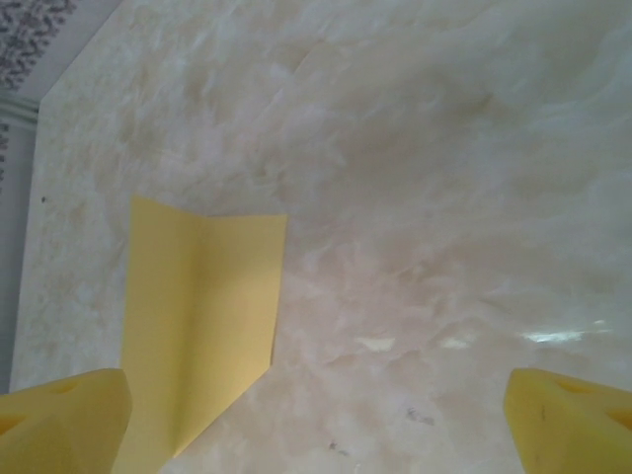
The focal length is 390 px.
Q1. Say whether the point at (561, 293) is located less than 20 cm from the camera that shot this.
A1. yes

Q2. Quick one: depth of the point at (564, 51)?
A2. 17.0 cm

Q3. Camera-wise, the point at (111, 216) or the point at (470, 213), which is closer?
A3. the point at (470, 213)

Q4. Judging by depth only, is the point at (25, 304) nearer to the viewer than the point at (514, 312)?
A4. no

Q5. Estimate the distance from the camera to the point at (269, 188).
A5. 27.5 cm

